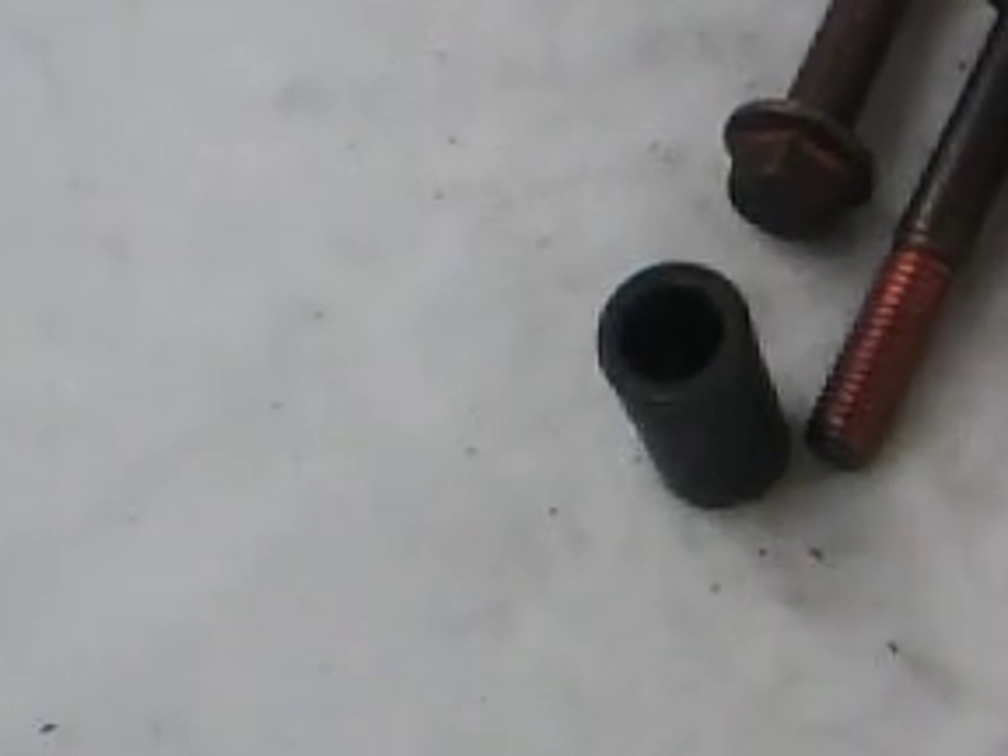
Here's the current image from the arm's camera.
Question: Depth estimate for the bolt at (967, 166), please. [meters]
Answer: 0.216 meters

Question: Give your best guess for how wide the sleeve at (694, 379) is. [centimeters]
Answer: 1.7 centimeters

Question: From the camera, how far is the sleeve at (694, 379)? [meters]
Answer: 0.189 meters

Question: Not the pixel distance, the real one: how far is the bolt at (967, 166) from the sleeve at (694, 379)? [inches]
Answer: 2.1 inches

